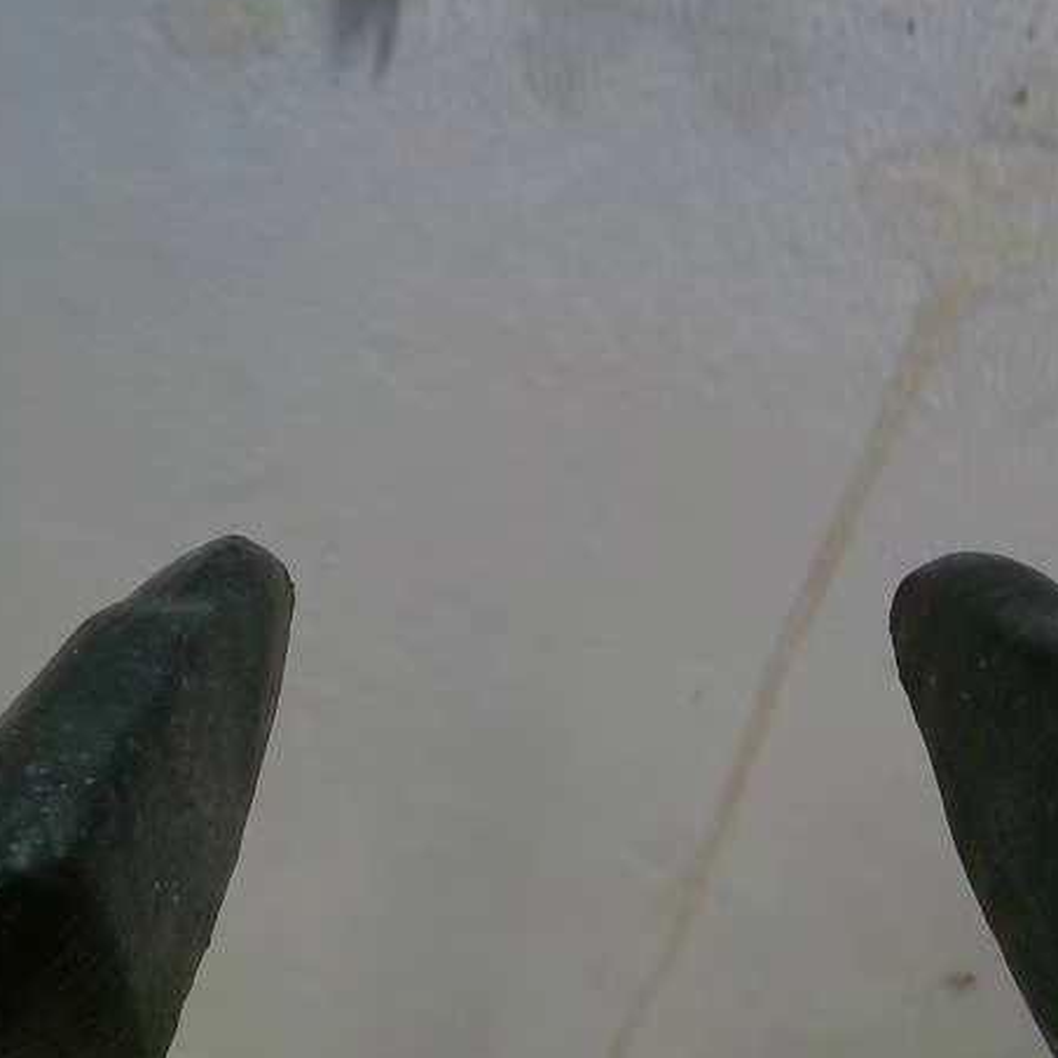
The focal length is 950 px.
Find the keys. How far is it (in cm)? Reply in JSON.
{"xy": [368, 19], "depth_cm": 27.4}
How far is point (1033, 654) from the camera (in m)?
0.076
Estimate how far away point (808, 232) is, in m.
0.276
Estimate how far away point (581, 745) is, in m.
0.404
